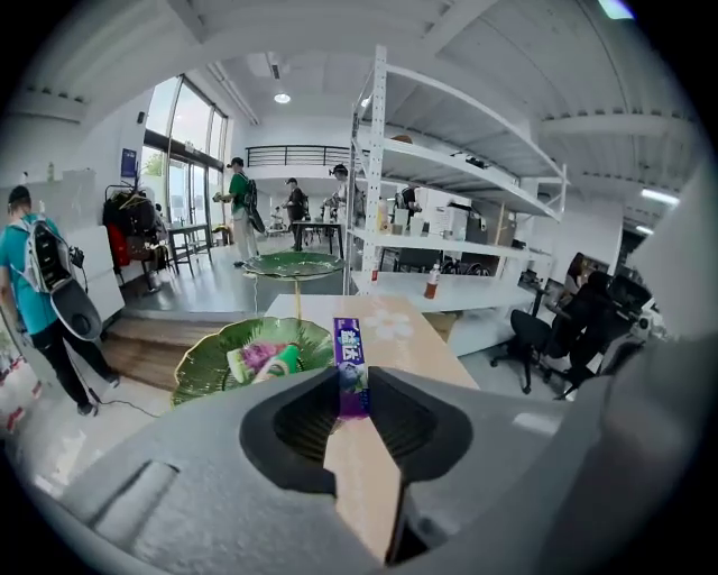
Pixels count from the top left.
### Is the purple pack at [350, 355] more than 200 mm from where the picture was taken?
nope

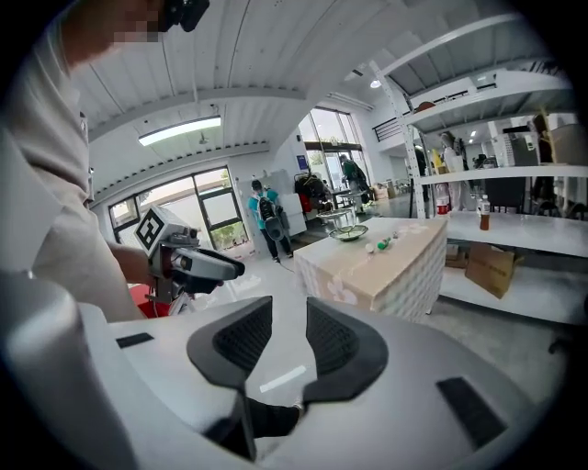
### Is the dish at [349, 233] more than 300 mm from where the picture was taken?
yep

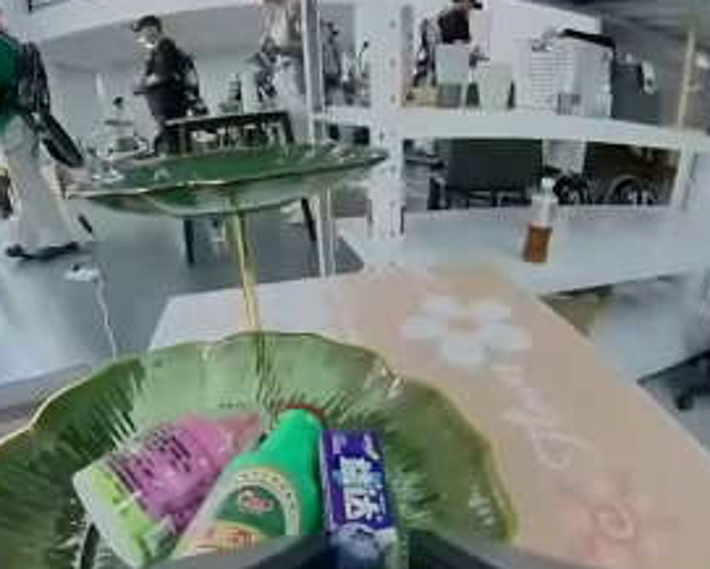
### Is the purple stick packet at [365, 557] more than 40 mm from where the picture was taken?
yep

